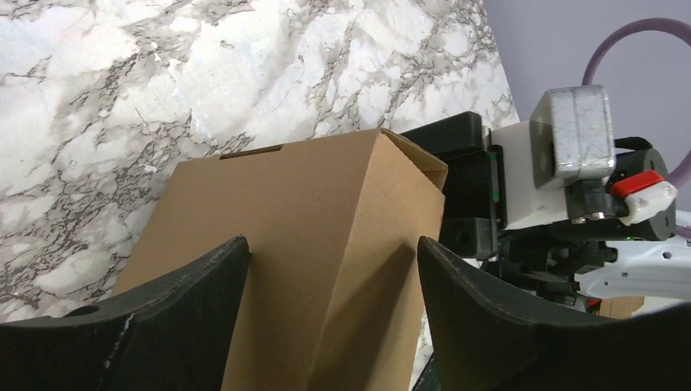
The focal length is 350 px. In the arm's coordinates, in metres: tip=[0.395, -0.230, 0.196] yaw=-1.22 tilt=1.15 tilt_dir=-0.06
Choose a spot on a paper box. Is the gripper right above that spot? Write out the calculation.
Paper box: pixel (332, 199)
Going straight down, the gripper lands at: (331, 244)
Offset right in the picture ≈ -0.008 m
Offset up in the picture ≈ 0.017 m
Picture right, in the arm's axes = (cos(yaw), sin(yaw)) = (cos(-1.22), sin(-1.22)) = (0.344, -0.939)
Picture up, in the arm's axes = (-sin(yaw), cos(yaw)) = (0.939, 0.344)
Move = offset right × picture right + offset up × picture up = -0.008 × (0.344, -0.939) + 0.017 × (0.939, 0.344) = (0.013, 0.013) m
Goal = tip + move = (0.395, -0.230) + (0.013, 0.013) = (0.408, -0.217) m
Length of the move = √(0.013² + 0.013²) = 0.018 m
Lined up (within 0.02 m)? 0.018 < 0.02, so yes
